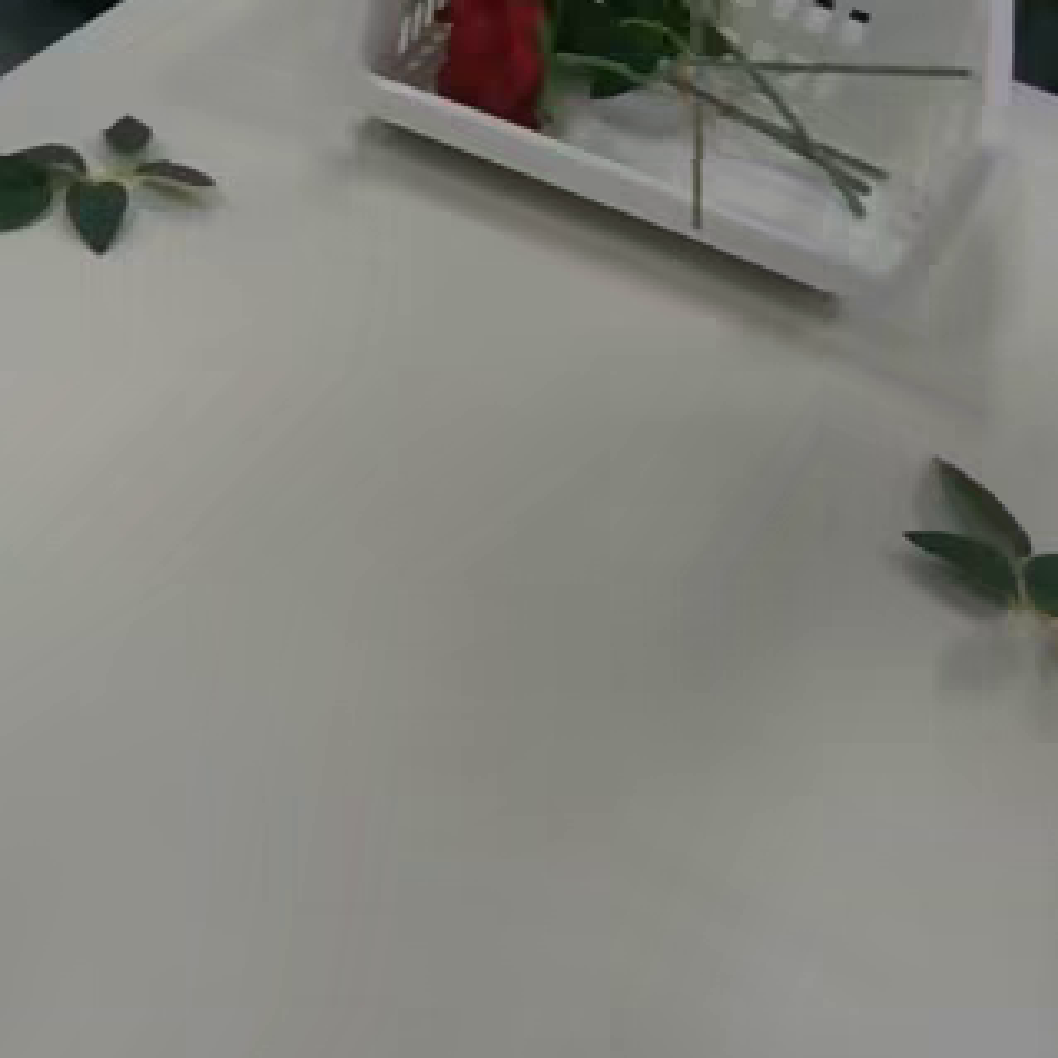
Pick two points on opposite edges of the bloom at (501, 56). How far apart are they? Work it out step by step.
Actual size ≈ 6.0 cm
Edge pixels: (448, 47), (546, 64)
Size in pixels = √((546 - 448)² + (64 - 47)²) = 99 px
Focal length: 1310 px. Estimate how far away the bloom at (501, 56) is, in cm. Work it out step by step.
Distance from the camera = focal length × actual size / size in pixels = 1310 × 6.0 / 99 = 79.4 cm
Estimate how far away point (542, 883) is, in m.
0.459
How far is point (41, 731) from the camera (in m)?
0.462
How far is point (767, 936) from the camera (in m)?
0.463
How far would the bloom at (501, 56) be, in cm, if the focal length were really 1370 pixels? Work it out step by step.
Distance from the camera = focal length × actual size / size in pixels = 1370 × 6.0 / 99 = 83.0 cm
